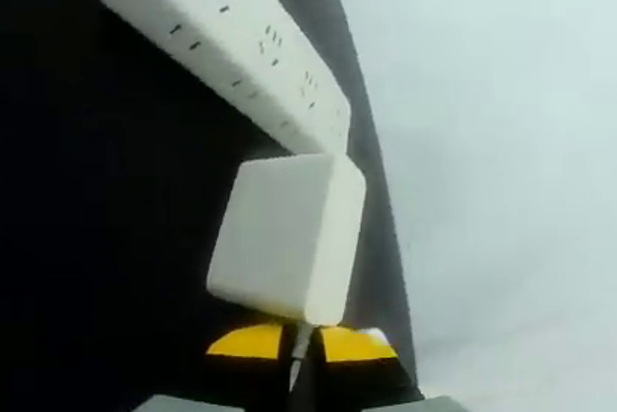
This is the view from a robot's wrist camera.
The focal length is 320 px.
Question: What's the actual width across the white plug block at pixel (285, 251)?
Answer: 0.057 meters

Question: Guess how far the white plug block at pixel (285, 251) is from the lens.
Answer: 0.117 meters

